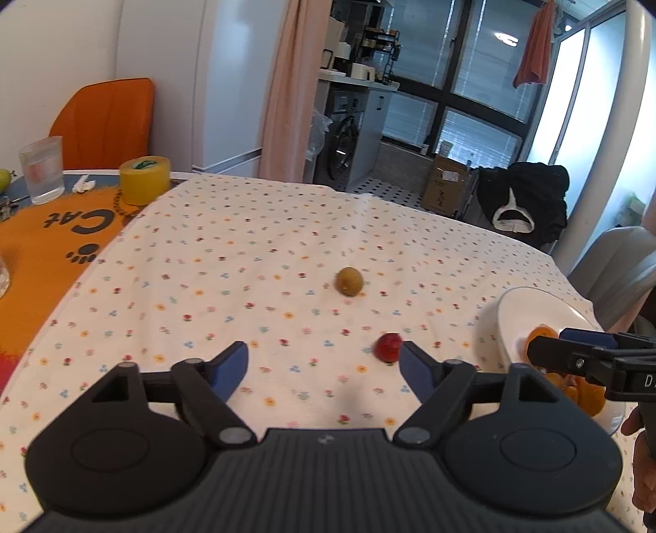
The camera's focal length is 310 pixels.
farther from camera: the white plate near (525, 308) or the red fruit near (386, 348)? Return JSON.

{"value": "white plate"}

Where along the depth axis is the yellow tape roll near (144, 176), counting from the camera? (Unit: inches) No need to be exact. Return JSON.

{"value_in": 14}

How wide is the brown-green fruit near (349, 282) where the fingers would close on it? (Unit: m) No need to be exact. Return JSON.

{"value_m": 0.03}

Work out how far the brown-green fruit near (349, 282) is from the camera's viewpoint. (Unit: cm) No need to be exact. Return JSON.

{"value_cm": 29}

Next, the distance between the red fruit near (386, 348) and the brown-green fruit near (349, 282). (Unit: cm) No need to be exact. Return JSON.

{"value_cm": 8}

